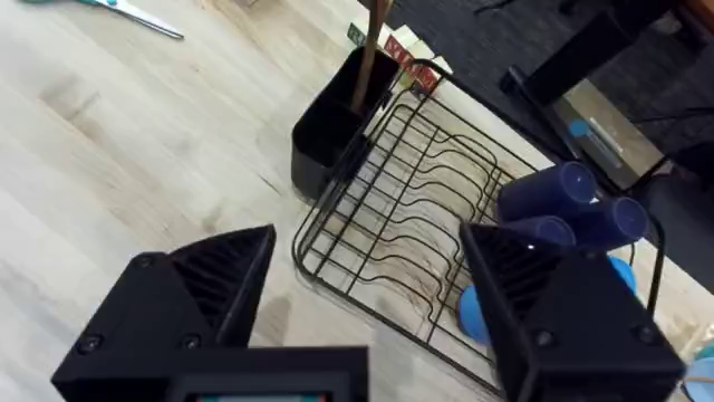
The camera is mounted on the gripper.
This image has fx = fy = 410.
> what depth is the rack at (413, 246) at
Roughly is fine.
52 centimeters
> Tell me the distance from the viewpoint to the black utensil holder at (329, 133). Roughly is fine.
49 centimeters
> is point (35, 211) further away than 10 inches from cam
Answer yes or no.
yes
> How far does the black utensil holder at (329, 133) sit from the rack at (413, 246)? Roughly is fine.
18 centimeters
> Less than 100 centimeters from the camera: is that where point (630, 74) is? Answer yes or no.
no
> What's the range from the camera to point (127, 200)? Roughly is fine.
44 centimeters
